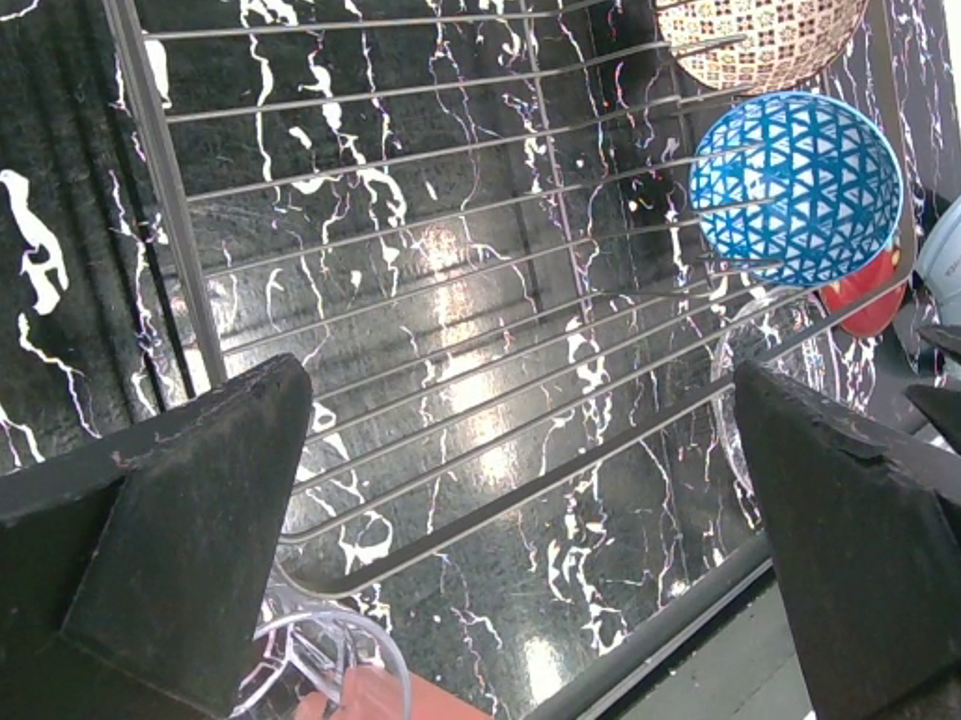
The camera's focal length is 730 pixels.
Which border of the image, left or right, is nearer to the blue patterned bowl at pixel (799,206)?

Right.

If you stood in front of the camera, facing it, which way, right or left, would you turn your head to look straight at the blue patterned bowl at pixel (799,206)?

Left.

